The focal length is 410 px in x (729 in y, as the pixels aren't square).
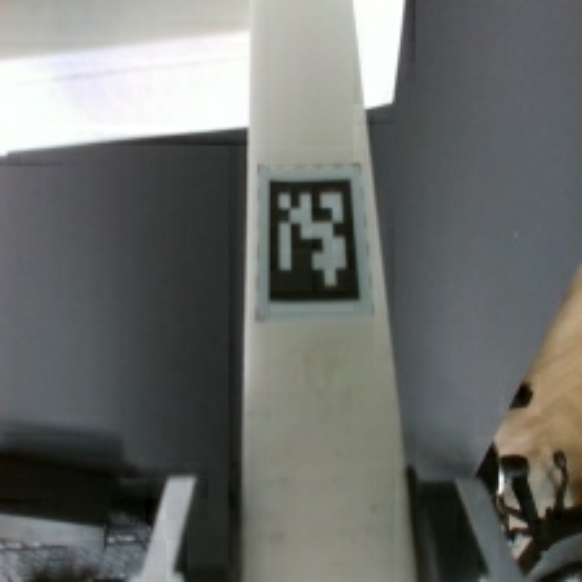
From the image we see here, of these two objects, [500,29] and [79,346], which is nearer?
[500,29]

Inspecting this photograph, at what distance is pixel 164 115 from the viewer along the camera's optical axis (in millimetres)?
177

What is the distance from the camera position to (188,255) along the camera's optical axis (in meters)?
0.27

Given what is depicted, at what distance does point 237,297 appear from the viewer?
295 millimetres

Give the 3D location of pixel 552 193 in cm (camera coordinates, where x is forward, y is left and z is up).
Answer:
(25.8, -16.1, 3.3)

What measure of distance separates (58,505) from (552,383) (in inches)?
100.60

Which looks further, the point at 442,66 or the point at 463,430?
the point at 463,430

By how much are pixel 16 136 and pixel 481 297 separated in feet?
0.96

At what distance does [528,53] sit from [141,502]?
442 mm

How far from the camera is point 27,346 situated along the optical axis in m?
0.32

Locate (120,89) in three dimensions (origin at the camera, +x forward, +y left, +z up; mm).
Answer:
(171, 72, 46)

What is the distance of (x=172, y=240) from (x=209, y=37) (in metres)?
0.12

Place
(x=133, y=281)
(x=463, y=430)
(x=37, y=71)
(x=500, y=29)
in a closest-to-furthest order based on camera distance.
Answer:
(x=37, y=71)
(x=500, y=29)
(x=133, y=281)
(x=463, y=430)

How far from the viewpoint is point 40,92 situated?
0.17 meters

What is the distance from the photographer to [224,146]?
0.748ft

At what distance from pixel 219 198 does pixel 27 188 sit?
109 mm

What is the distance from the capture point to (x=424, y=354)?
0.34 meters

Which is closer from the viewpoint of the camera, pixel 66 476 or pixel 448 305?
pixel 448 305

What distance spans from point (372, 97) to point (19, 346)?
0.29 meters

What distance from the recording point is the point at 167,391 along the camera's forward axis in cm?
35.7

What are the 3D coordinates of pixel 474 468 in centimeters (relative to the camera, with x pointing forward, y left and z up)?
(47.5, -20.6, -11.8)

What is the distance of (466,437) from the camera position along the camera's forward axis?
0.43 m

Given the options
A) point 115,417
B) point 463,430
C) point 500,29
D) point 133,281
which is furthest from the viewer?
point 463,430
